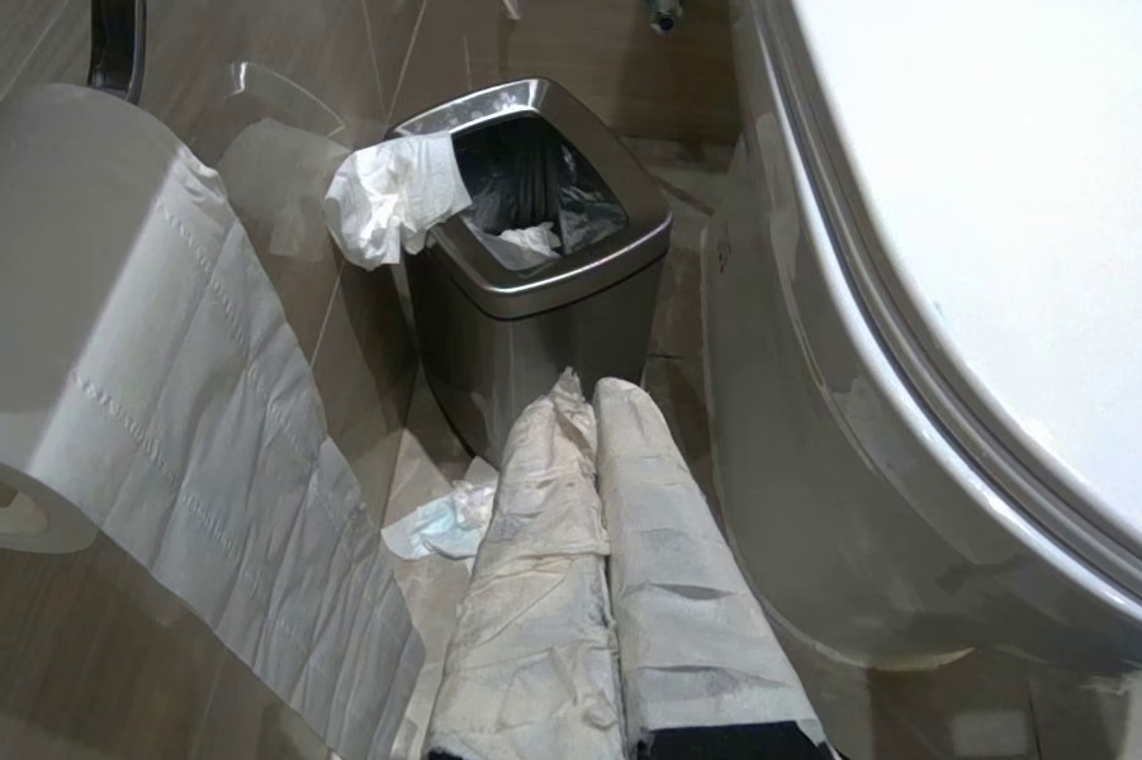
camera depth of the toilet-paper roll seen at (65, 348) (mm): 180
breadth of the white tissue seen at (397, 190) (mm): 105
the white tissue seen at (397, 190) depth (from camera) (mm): 632
